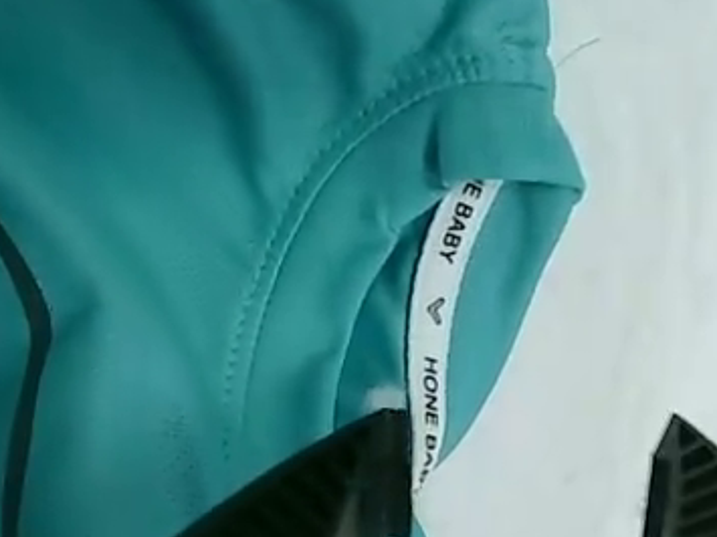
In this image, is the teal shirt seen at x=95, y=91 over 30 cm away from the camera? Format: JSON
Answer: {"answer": false}
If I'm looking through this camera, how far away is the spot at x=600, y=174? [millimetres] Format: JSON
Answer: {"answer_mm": 178}
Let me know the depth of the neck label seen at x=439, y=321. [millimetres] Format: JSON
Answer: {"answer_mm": 167}
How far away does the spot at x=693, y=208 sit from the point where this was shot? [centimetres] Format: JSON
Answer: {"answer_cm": 17.8}
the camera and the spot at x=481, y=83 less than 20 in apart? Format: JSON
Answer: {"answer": true}
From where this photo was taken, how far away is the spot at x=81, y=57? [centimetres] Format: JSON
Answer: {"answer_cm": 16.9}
